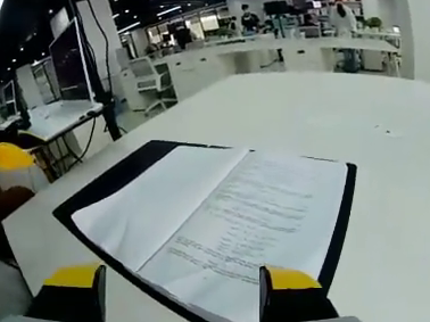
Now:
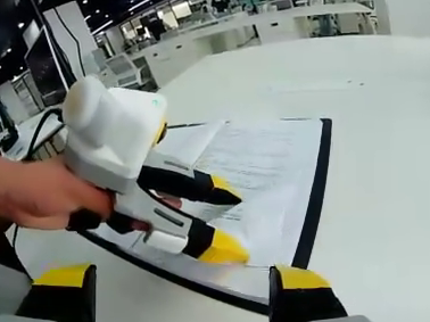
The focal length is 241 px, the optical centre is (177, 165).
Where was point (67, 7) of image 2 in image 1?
[98, 2]
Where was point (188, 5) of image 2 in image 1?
[216, 18]
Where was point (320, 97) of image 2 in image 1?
[346, 139]
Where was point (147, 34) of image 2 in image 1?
[172, 41]
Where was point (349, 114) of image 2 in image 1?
[375, 162]
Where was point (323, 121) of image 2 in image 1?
[349, 166]
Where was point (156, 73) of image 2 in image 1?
[176, 82]
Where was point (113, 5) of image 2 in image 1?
[143, 7]
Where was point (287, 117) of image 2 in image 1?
[312, 156]
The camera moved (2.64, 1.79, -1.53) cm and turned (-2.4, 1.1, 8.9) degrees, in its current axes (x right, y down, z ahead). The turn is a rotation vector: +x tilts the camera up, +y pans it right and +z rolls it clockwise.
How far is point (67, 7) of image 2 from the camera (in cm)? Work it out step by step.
Same point in image 1: (98, 2)
Lens distortion: too large to triangulate
Depth ≈ 377.3 cm
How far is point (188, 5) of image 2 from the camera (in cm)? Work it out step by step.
Same point in image 1: (216, 18)
Lens distortion: too large to triangulate
Depth ≈ 487.3 cm
